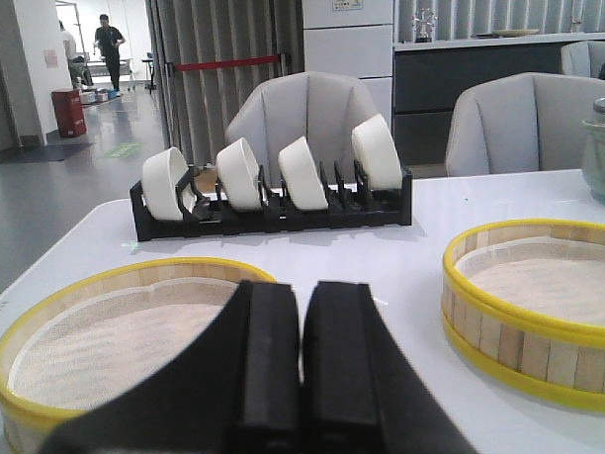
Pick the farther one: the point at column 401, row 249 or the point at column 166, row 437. The point at column 401, row 249.
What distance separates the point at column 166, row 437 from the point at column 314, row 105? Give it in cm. Approximately 152.9 centimetres.
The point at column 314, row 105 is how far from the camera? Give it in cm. Approximately 153.4 centimetres.
